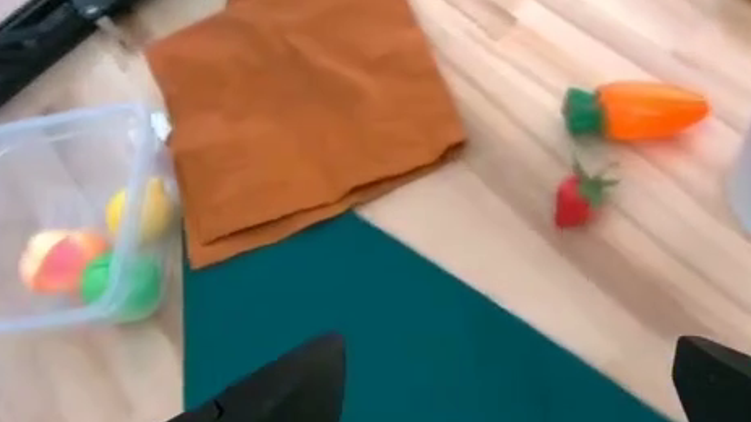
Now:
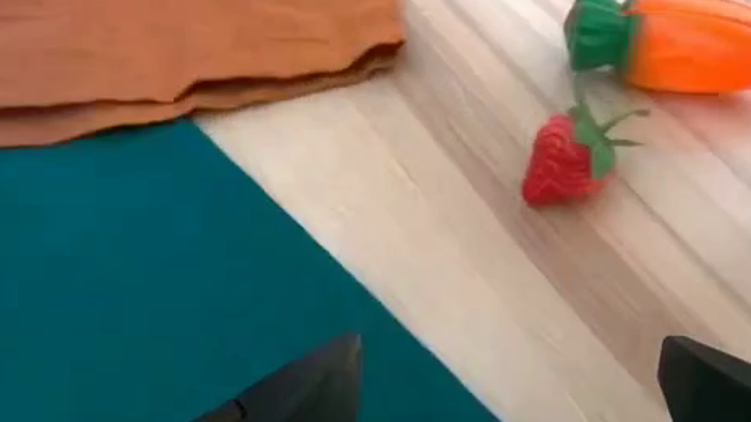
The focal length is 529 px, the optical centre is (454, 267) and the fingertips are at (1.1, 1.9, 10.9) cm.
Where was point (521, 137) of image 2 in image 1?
[546, 184]
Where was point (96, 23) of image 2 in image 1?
[279, 160]
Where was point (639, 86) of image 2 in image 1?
[613, 139]
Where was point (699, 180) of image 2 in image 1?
[657, 194]
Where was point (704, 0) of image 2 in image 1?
[643, 87]
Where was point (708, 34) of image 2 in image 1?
[648, 107]
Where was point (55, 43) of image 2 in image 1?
[262, 179]
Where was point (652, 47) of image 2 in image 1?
[617, 119]
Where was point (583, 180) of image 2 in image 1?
[588, 212]
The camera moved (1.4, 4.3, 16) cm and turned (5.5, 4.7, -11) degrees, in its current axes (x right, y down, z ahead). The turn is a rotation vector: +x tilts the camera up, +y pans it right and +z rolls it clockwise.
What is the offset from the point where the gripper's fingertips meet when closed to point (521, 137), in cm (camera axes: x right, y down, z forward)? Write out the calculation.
Same point in image 1: (546, 184)
Lens distortion: small
Corrected for the turn = (546, 184) rotated by (-5.5, -4.7, 11) degrees = (510, 250)
Parallax in y = 250 - 137 = 113 px
Pixels from centre = 250 - 267 = -17 px
Depth = (focal length × move down - pixels from centre × move ahead) / parallax = (529 × 4.3 - (-17) × 16) / 113 = (2274.7 - (-272)) / 113 = 2546.7 / 113 = 22.5 cm
Right of the camera = (x - centre x) × depth / focal length = (521 - 454) × 22.5 / 529 = 2.8 cm
Down from the camera = (y - centre y) × depth / focal length = (137 - 267) × 22.5 / 529 = -5.5 cm
From the fingertips = (right, down, depth) - fingertips = (2.8, -5.5, 22.5) - (1.1, 1.9, 10.9) = (1.7, -7.4, 11.6) cm
Would the fingertips close on that exact spot? no
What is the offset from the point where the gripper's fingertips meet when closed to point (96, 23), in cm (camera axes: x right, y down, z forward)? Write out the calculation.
Same point in image 1: (279, 160)
Lens distortion: small
Corrected for the turn = (279, 160) rotated by (-5.5, -4.7, 11) degrees = (253, 174)
Parallax in x = 253 - 96 = 157 px
Pixels from centre = 253 - 454 = -201 px
Depth = (focal length × move right - pixels from centre × move ahead) / parallax = (529 × 1.4 - (-201) × 16) / 157 = (740.6 - (-3216)) / 157 = 3956.6 / 157 = 25.2 cm
Right of the camera ≈ -17.3 cm
Down from the camera ≈ -11.7 cm
From the fingertips = (right, down, depth) - fingertips = (-17.3, -11.7, 25.2) - (1.1, 1.9, 10.9) = (-18.4, -13.6, 14.3) cm
Would the fingertips close on that exact spot? no
